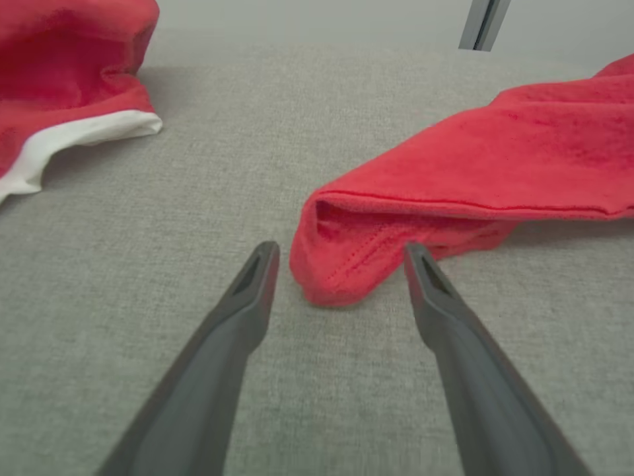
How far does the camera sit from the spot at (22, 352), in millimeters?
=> approximately 135 millimeters
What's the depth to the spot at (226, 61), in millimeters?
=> approximately 288 millimeters
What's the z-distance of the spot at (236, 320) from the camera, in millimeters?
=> approximately 77 millimeters
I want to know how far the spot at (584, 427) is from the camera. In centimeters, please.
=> approximately 11.0 centimeters
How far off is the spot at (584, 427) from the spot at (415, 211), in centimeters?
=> approximately 10.3 centimeters
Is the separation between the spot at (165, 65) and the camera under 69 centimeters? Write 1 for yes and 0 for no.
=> 1
